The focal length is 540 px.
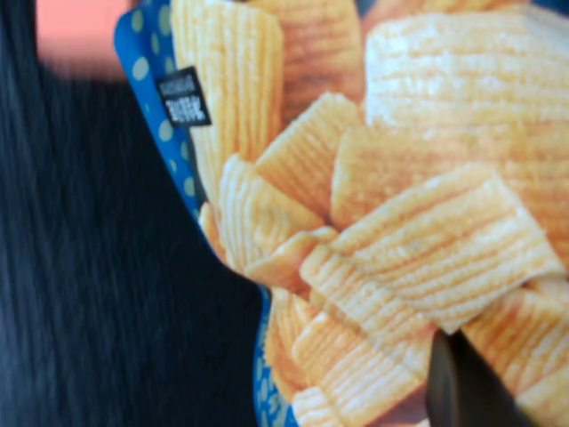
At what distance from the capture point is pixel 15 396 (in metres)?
0.23

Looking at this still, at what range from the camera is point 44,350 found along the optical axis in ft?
0.75

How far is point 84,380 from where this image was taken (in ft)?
0.76

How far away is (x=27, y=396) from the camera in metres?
0.23

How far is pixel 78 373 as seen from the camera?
0.761 feet

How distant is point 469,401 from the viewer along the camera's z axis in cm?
7.9

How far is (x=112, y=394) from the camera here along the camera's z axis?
0.23 metres

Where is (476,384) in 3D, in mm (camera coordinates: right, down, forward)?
(30, 25, 85)

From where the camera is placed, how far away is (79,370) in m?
0.23

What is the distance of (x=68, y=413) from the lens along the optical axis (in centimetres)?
23.2
